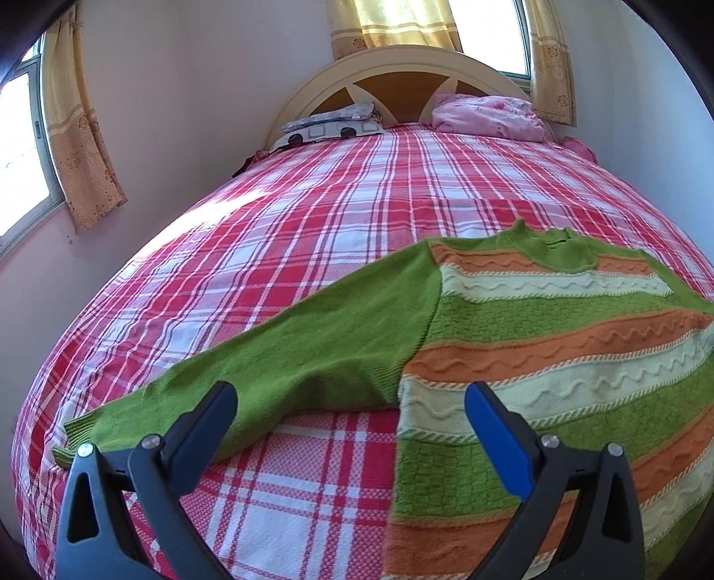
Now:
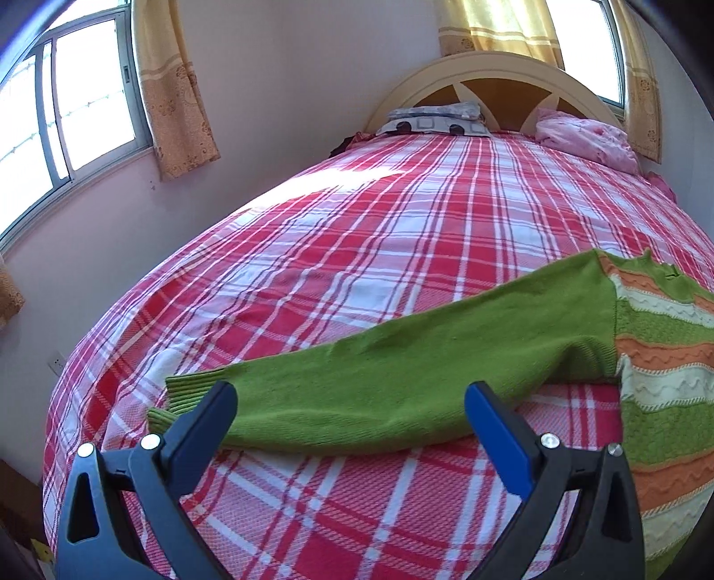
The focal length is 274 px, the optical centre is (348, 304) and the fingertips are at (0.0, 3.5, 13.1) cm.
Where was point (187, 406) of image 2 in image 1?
[77, 442]
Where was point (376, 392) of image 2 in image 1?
[162, 424]
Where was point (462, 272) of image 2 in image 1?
[261, 300]
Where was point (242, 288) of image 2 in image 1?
[110, 343]
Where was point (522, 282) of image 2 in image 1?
[311, 301]
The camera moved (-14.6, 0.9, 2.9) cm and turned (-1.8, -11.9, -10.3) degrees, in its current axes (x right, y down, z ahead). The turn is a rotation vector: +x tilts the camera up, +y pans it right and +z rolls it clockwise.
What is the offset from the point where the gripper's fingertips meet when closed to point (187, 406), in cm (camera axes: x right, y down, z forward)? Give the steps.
In image 1: (77, 442)
Lens distortion: too large to triangulate
Estimated depth ~ 18.5 cm
Right of the camera ~ -13.2 cm
Down from the camera ~ 8.3 cm
Offset = (right, down, depth) - fingertips = (-13.2, 8.3, 18.5) - (0.0, 3.5, 13.1) = (-13.2, 4.8, 5.4) cm
Is that point where the fingertips would close? no
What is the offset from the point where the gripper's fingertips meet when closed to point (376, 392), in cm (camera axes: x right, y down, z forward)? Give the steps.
In image 1: (162, 424)
Lens distortion: too large to triangulate
Estimated depth ~ 17.3 cm
Right of the camera ~ 1.8 cm
Down from the camera ~ 5.8 cm
Offset = (right, down, depth) - fingertips = (1.8, 5.8, 17.3) - (0.0, 3.5, 13.1) = (1.8, 2.3, 4.2) cm
Is that point where the fingertips would close? no
